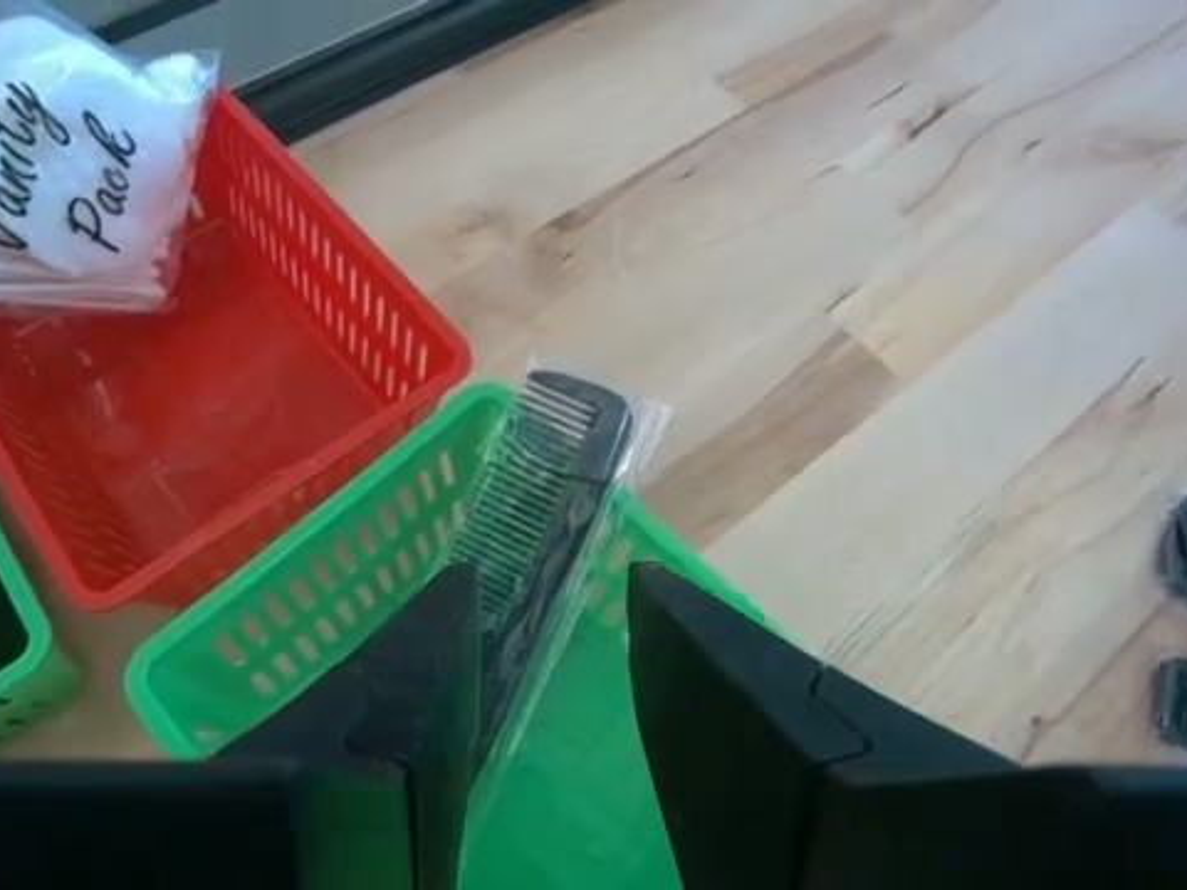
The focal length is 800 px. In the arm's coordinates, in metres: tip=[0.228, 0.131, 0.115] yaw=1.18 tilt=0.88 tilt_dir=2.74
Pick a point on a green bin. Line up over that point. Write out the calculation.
Green bin: at (567, 824)
Where the gripper would land: (524, 757)
Gap right in the picture ≈ 0.011 m
Gap up in the picture ≈ -0.017 m
Picture right, in the arm's axes = (cos(yaw), sin(yaw)) = (cos(1.18), sin(1.18)) = (0.381, 0.925)
Picture up, in the arm's axes = (-sin(yaw), cos(yaw)) = (-0.925, 0.381)
Move = gap right × picture right + gap up × picture up = 0.011 × (0.381, 0.925) + (-0.017) × (-0.925, 0.381) = (0.020, 0.004) m
Target = tip + move = (0.228, 0.131) + (0.020, 0.004) = (0.248, 0.135) m
Length of the move = √(0.020² + 0.004²) = 0.02040 m
Lined up before moving (within 0.02 m)? 0.02040 ≥ 0.02, so no
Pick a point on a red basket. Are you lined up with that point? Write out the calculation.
Red basket: at (171, 428)
Where the gripper would land: (524, 757)
Gap right in the picture ≈ -0.115 m
Gap up in the picture ≈ 0.100 m
Picture right, in the arm's axes = (cos(yaw), sin(yaw)) = (cos(1.18), sin(1.18)) = (0.381, 0.925)
Picture up, in the arm's axes = (-sin(yaw), cos(yaw)) = (-0.925, 0.381)
Move = gap right × picture right + gap up × picture up = -0.115 × (0.381, 0.925) + 0.100 × (-0.925, 0.381) = (-0.136, -0.068) m
Target = tip + move = (0.228, 0.131) + (-0.136, -0.068) = (0.092, 0.063) m
Length of the move = √((-0.136)² + (-0.068)²) = 0.152 m
Lined up (within 0.02 m)? 0.152 ≥ 0.02, so no
